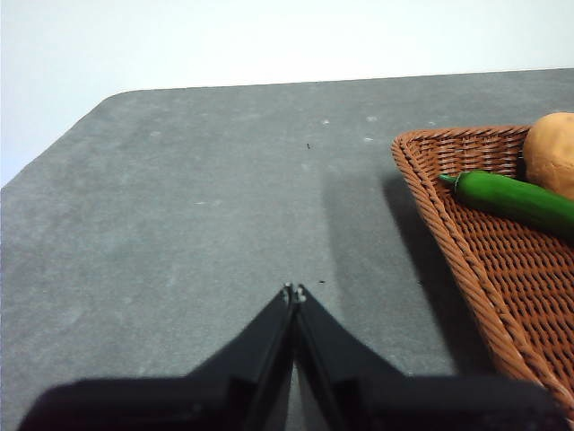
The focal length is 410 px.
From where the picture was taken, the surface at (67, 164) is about 19.5 inches away.
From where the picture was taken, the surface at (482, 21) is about 27.8 inches away.
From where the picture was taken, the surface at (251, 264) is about 12.9 inches away.
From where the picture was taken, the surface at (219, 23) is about 27.1 inches away.
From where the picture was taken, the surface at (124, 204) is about 16.3 inches away.
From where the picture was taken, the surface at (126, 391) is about 2.1 inches away.
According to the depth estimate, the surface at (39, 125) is 29.6 inches from the camera.
